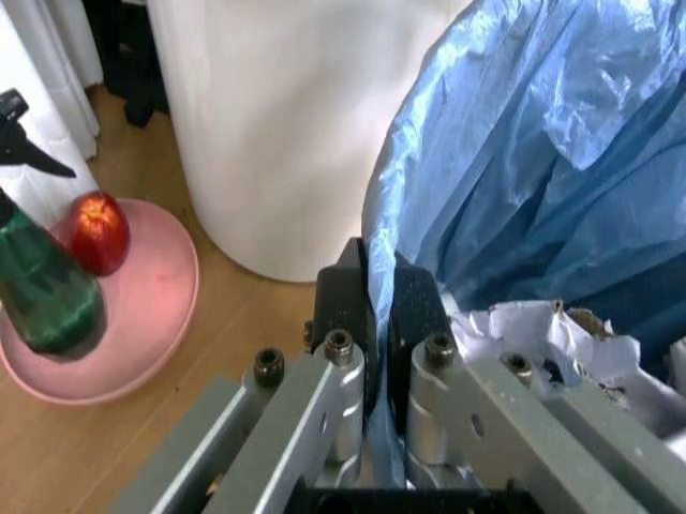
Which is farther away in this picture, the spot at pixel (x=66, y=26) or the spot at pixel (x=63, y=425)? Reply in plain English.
The spot at pixel (x=66, y=26) sits farther back.
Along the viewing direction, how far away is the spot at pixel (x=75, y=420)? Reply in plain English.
The camera is 388mm from the spot at pixel (x=75, y=420).
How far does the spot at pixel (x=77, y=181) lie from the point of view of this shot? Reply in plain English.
Its depth is about 425mm.
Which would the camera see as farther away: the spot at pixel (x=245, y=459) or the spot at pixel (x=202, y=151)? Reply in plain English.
The spot at pixel (x=202, y=151) is the more distant one.
